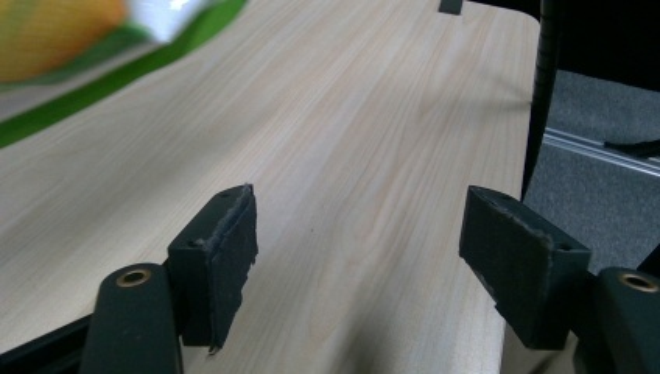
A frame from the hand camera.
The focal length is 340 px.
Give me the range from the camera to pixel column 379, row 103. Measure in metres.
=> The depth is 0.230 metres.
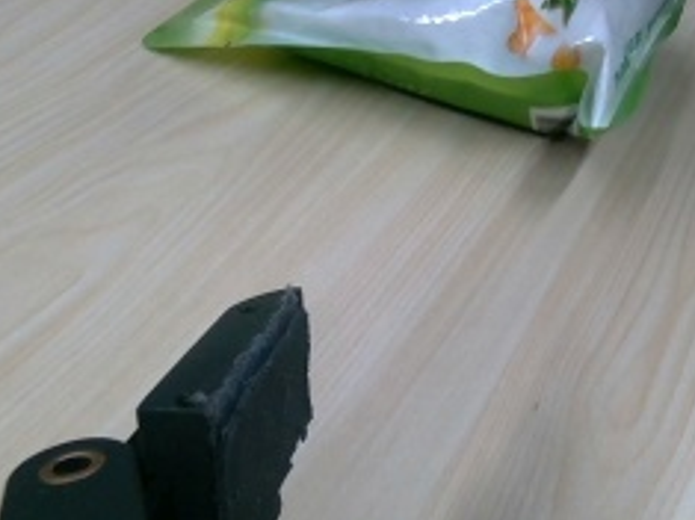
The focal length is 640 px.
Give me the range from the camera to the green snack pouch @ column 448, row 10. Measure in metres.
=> The depth is 0.231 metres.
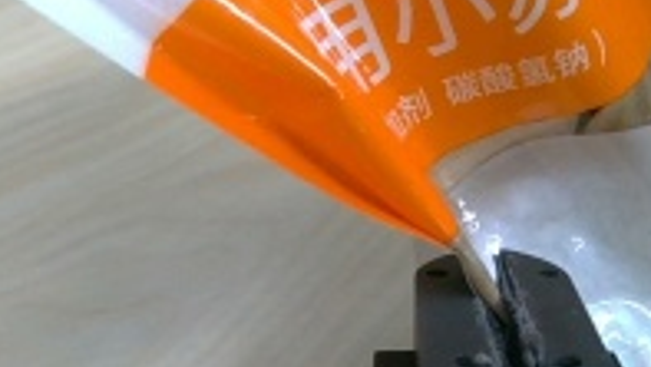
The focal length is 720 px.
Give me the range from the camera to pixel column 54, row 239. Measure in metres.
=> The depth is 0.182 metres.
